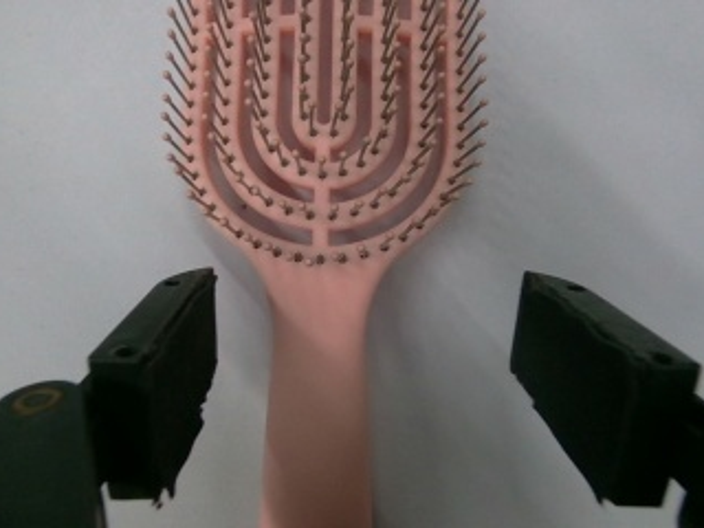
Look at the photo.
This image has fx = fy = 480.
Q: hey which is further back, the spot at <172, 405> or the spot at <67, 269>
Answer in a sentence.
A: Of the spot at <172, 405> and the spot at <67, 269>, the one farther from the camera is the spot at <67, 269>.
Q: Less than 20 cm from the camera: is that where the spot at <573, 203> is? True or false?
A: True
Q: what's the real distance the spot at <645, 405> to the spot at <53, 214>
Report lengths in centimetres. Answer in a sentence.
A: The spot at <645, 405> and the spot at <53, 214> sit about 13.3 cm from each other.
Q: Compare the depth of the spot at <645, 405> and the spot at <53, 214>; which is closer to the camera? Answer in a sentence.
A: Of the spot at <645, 405> and the spot at <53, 214>, the lower depth value goes to the spot at <645, 405>.
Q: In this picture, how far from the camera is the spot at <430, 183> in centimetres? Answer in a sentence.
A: The distance between the camera and the spot at <430, 183> comes out to 11.3 cm.
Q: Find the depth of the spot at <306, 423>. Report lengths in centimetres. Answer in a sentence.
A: The spot at <306, 423> has a depth from the camera of 10.0 cm.
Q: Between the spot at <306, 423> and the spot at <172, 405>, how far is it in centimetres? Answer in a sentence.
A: Measured in 3D, the distance from the spot at <172, 405> to the spot at <306, 423> is 3.8 cm.
